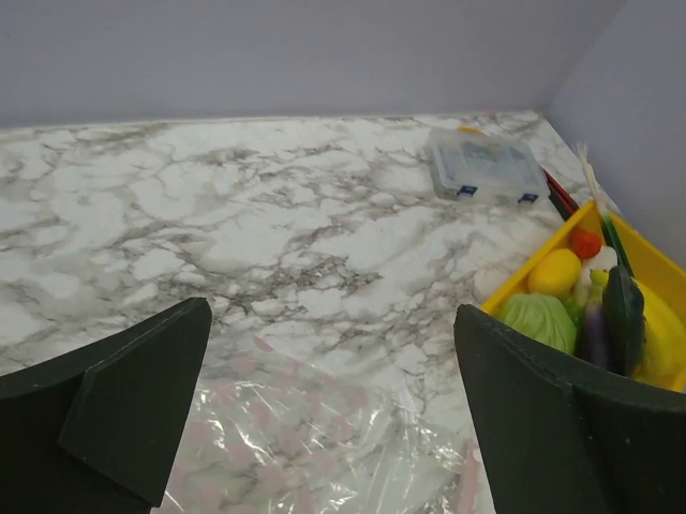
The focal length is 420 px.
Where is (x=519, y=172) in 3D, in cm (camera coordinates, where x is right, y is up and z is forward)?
(30.7, 15.8, 73.8)

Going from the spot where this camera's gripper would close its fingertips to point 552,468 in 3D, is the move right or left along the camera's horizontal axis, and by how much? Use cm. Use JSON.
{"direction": "right", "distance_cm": 4.5}

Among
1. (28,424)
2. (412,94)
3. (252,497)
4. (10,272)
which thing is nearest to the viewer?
(28,424)

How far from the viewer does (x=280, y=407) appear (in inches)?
17.93

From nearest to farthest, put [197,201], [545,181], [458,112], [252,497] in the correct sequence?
[252,497] < [197,201] < [545,181] < [458,112]

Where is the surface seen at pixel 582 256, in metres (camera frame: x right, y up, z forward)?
(0.357, 0.009, 0.628)

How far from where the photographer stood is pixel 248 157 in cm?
64.5

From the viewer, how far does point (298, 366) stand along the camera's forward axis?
1.593 ft

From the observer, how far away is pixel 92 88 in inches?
22.46

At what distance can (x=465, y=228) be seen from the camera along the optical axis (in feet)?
2.229

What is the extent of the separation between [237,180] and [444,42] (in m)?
0.427

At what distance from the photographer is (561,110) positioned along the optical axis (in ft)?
3.053

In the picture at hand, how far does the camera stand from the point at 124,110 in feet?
2.020

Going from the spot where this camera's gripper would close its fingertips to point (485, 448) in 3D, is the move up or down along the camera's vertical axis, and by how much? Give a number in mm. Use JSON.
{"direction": "down", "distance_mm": 33}

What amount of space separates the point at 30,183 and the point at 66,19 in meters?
0.203

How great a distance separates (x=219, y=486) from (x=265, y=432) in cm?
6.5

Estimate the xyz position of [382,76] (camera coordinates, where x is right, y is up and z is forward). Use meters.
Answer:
(0.063, 0.324, 0.728)

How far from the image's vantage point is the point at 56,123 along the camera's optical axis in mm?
592

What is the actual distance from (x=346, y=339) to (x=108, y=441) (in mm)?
438

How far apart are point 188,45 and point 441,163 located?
418 mm

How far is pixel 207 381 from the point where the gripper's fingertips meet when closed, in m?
0.351

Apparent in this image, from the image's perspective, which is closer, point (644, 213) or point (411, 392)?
point (411, 392)

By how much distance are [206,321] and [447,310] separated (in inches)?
18.78

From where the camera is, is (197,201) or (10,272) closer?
(10,272)

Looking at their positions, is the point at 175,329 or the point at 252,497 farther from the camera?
the point at 252,497

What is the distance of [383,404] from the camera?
486 mm

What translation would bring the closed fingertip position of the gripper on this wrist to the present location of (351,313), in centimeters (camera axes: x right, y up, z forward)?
(1.3, -4.7, 39.3)
